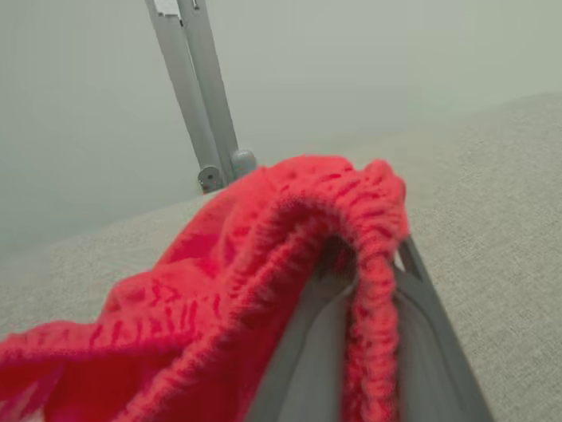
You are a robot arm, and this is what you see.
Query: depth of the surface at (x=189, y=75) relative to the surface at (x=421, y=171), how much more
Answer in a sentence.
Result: The gap is 247 millimeters.
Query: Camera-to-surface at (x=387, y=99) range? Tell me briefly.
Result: 732 millimeters.
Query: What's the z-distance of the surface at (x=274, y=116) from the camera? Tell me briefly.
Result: 679 millimeters or so.
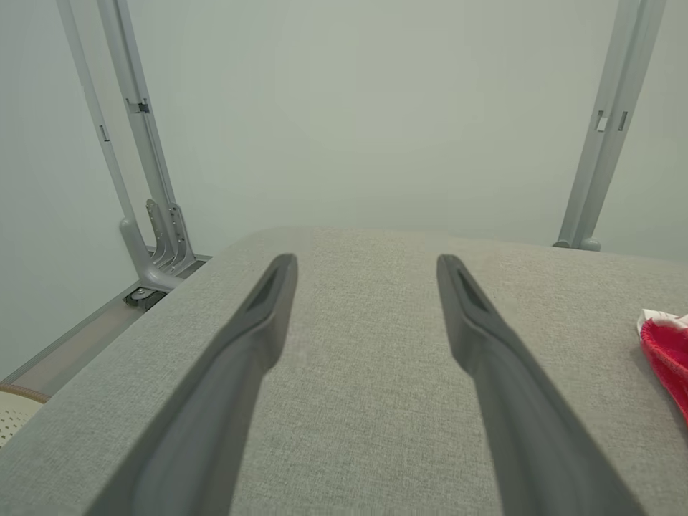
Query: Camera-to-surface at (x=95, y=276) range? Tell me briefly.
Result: 791 millimeters.
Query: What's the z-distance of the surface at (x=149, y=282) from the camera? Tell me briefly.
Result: 909 millimeters or so.
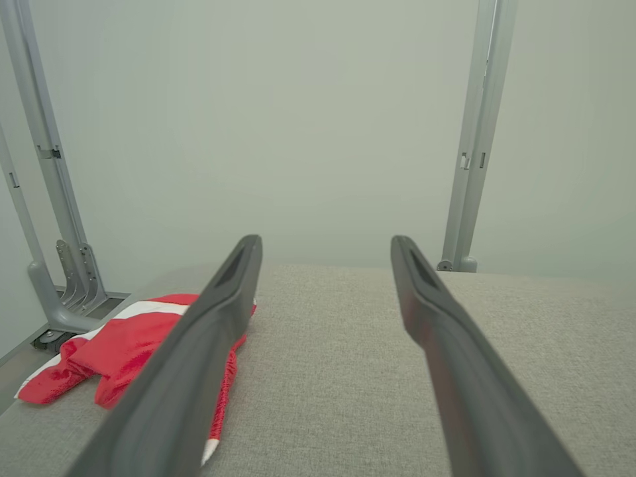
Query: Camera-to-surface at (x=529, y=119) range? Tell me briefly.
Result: 668 millimeters.
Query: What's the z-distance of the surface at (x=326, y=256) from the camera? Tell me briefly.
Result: 831 millimeters or so.
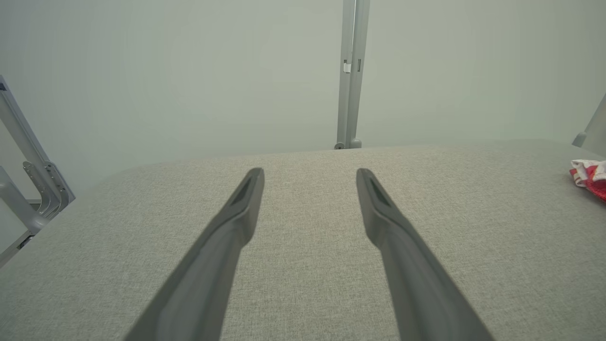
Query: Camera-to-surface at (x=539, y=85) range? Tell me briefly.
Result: 753 millimeters.
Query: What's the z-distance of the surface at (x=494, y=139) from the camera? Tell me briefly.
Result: 848 millimeters or so.
